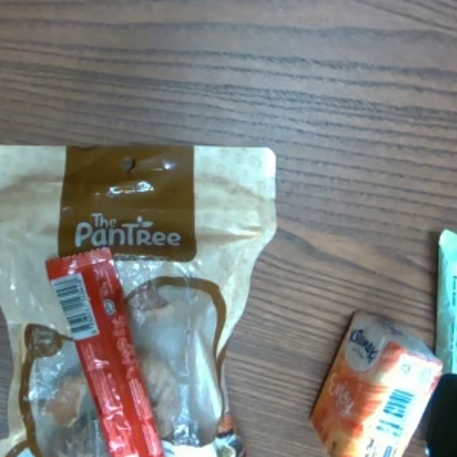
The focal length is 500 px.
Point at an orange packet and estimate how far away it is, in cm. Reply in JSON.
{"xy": [385, 373], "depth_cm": 24.1}
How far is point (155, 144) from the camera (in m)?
0.270
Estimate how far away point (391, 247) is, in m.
0.281
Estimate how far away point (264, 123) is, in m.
0.270
